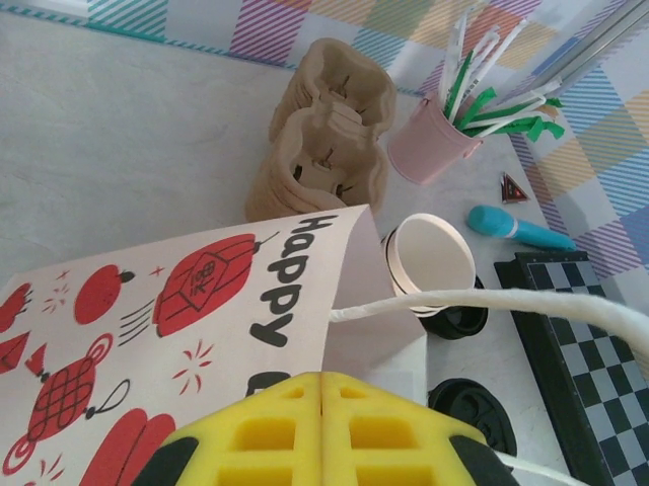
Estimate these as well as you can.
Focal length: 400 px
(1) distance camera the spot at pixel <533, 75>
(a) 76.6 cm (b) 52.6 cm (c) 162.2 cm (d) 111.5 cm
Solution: a
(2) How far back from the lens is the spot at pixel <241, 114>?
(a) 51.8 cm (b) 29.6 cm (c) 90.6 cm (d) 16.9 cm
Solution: a
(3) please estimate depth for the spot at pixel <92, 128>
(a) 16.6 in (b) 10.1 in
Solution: a
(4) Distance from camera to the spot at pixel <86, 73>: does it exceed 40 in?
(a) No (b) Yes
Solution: a
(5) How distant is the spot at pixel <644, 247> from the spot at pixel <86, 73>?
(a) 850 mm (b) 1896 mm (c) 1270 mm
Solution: a
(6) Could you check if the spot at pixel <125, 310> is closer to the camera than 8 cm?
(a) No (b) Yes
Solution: a
